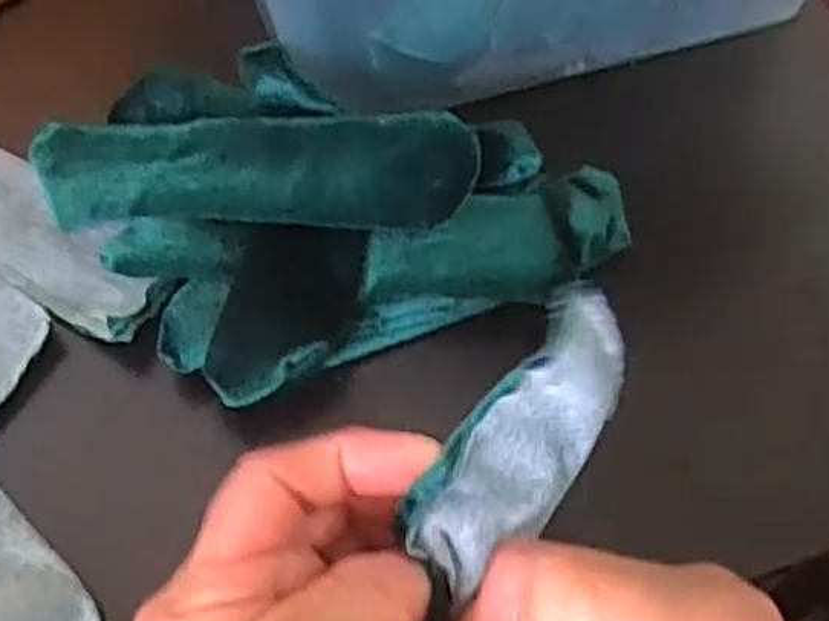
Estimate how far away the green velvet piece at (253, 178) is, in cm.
35.7
